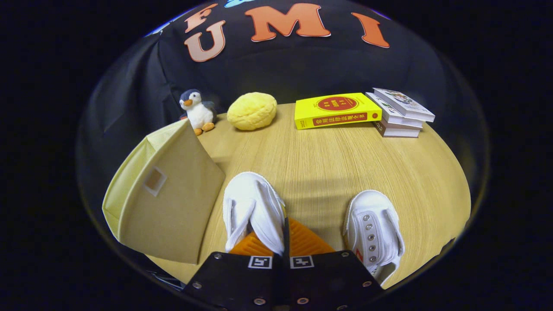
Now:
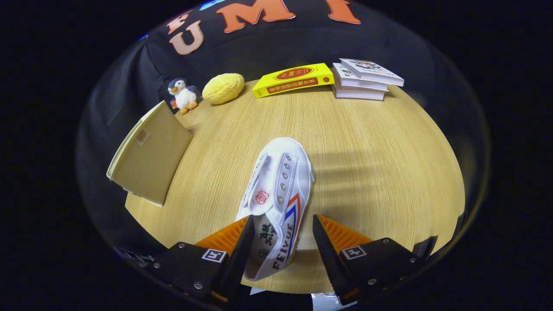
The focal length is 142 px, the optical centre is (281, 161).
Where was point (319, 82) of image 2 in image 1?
[368, 118]
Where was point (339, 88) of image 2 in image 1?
[386, 125]
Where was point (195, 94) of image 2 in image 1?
[212, 113]
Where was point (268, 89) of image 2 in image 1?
[314, 120]
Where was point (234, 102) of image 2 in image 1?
[269, 131]
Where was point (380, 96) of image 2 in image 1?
[416, 134]
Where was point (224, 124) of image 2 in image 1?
[266, 160]
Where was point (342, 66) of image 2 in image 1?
[378, 98]
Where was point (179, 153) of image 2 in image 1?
[209, 198]
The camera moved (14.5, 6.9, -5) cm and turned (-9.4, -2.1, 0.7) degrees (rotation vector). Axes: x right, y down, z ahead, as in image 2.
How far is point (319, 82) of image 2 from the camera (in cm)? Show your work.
Same point in image 1: (368, 118)
Lens distortion: too large to triangulate
Depth by eye ≈ 34.6 cm
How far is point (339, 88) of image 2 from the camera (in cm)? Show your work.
Same point in image 1: (386, 125)
Lens distortion: too large to triangulate
Depth by eye ≈ 31.9 cm
